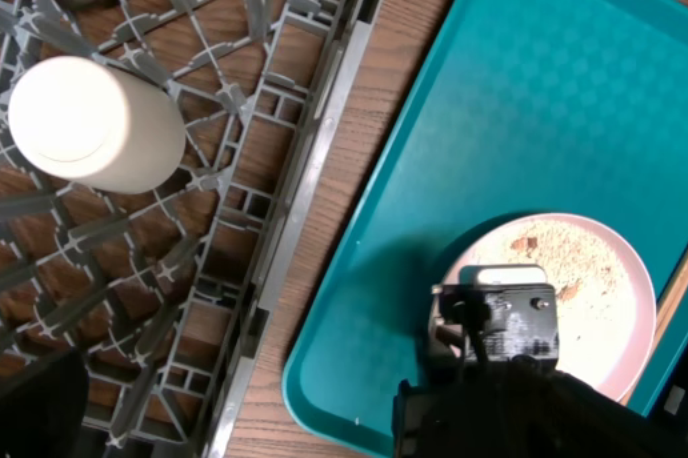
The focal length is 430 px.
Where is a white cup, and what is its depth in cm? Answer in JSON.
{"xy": [87, 123], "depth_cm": 19.7}
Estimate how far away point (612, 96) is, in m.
0.338
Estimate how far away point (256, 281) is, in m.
0.289
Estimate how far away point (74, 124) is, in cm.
19.6
